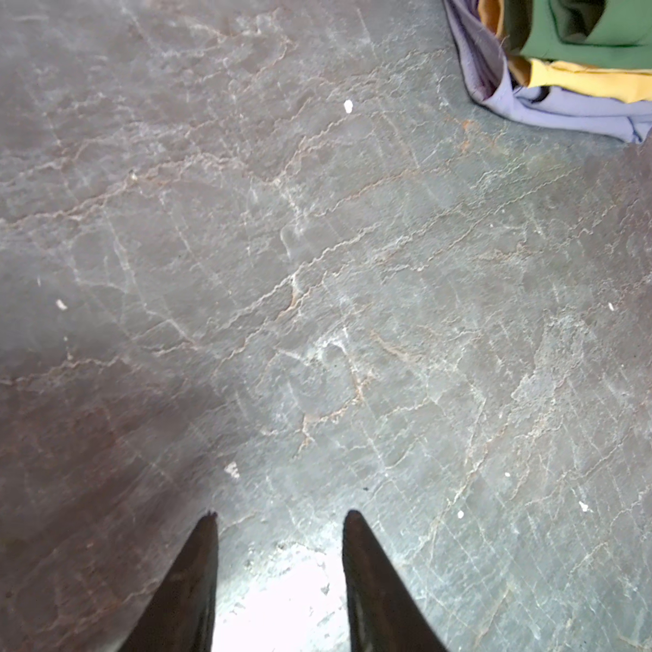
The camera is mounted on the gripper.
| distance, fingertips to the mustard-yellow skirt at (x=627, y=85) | 368 millimeters |
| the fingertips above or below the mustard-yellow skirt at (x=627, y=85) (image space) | below |
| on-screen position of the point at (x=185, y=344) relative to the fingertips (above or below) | above |
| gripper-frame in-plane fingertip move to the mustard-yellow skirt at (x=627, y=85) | right: 250 millimeters, up: 113 millimeters |
